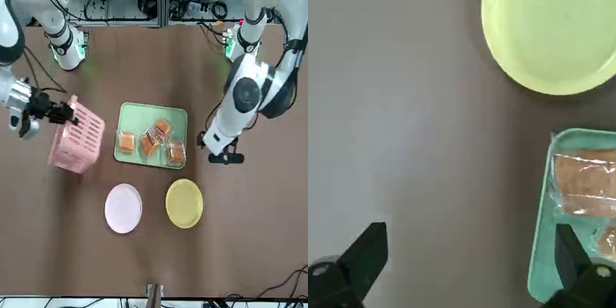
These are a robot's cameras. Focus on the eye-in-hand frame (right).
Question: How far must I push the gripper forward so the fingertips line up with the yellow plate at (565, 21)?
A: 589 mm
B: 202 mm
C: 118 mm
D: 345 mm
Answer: B

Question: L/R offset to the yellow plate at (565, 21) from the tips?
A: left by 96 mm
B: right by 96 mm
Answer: B

